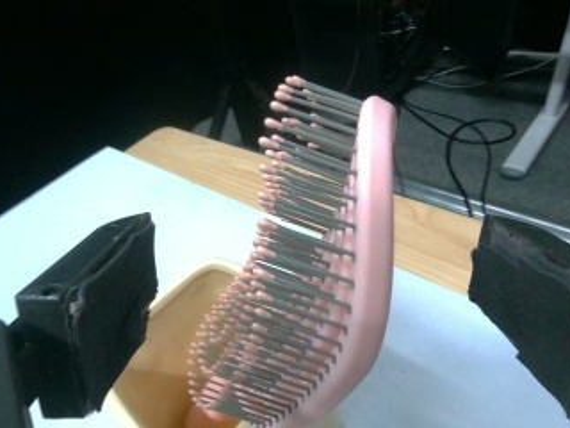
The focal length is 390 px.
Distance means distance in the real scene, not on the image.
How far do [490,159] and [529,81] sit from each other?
1.790 feet

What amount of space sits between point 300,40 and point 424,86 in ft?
2.107

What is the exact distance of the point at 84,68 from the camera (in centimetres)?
112.9

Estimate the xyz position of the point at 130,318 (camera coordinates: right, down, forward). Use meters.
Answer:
(-0.032, 0.022, 0.079)

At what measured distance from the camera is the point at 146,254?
85 millimetres

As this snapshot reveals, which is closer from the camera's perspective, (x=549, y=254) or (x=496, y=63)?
(x=549, y=254)

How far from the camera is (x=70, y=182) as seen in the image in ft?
1.638

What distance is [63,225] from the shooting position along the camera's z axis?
1.420 feet

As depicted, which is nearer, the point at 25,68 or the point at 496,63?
the point at 25,68

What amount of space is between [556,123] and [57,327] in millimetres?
1631

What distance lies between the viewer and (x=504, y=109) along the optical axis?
147.7cm

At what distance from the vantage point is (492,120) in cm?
144.7

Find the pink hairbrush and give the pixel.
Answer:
[325,268]

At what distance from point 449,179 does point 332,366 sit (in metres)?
1.323

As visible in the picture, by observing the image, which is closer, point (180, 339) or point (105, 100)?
point (180, 339)

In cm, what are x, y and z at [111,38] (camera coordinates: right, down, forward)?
(-52.8, -53.3, 115.4)

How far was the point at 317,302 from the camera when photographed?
0.236ft

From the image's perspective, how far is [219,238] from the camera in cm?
36.9
